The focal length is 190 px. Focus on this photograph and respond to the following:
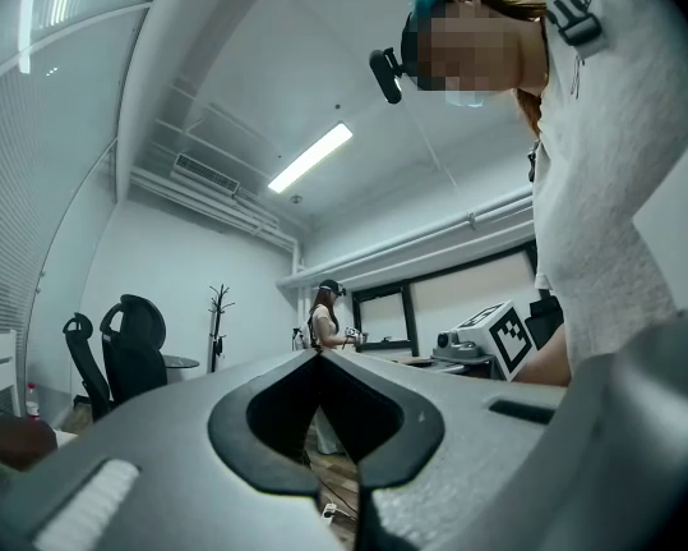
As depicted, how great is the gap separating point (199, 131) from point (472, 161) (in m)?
3.669

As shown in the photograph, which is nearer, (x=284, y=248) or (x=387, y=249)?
(x=387, y=249)

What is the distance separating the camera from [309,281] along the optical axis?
131.12 inches

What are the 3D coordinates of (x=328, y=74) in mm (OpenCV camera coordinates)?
(-93, -2106, 1387)

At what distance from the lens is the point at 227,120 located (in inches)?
59.86

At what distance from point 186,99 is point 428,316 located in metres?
4.129

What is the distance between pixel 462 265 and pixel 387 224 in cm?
119.4

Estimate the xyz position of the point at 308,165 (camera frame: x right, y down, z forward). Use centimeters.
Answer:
(-38.2, -123.2, 190.5)

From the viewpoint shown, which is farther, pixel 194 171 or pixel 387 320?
pixel 387 320

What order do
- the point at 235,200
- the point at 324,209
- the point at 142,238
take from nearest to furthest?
the point at 142,238 < the point at 235,200 < the point at 324,209

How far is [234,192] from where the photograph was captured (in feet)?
7.402

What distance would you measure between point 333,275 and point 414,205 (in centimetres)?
160.0

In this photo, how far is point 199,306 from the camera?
2.179 meters

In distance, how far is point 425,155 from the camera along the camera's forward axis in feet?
7.904

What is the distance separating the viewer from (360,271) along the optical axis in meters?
2.888

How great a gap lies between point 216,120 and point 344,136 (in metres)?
1.667

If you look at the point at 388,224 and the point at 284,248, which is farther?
the point at 284,248

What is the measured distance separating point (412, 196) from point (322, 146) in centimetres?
152.5

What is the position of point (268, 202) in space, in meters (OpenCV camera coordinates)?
(-1.307, -1.268, 3.016)

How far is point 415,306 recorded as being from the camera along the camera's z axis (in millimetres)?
2698

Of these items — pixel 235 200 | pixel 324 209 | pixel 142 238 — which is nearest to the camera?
pixel 142 238

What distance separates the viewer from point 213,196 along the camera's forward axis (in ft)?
7.129

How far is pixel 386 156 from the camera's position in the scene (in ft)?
7.965
